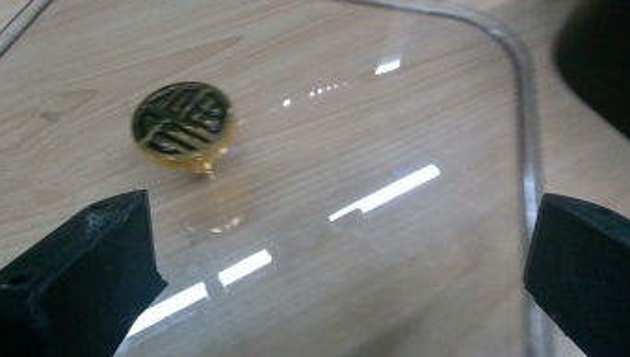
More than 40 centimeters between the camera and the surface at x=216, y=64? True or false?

False.

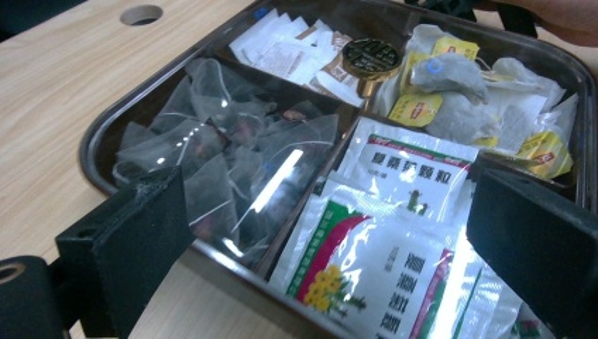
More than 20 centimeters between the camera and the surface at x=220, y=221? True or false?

False.

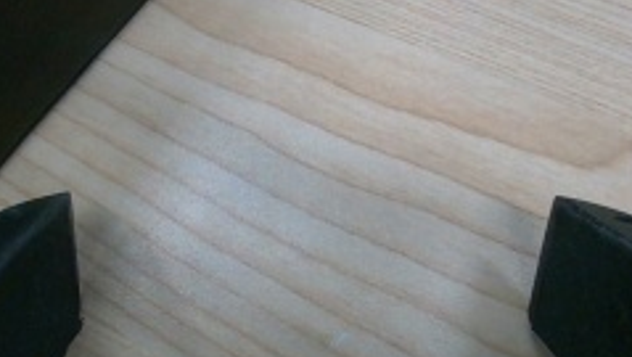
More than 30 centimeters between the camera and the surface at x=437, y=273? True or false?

False.

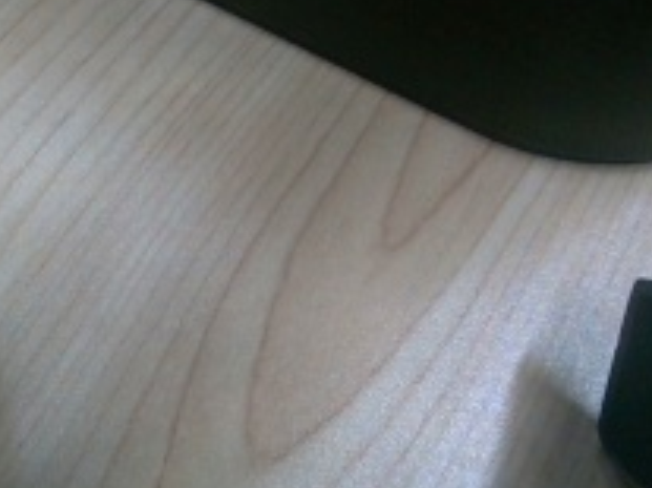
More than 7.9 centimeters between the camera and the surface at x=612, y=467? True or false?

True.

